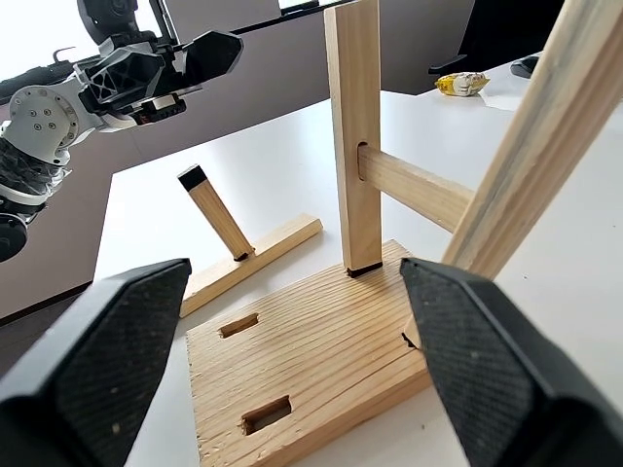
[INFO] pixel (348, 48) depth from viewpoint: 199 mm
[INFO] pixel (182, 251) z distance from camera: 419 mm
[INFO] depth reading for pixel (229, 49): 223 mm
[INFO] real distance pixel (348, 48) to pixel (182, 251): 330 mm
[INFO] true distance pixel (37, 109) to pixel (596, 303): 517 mm
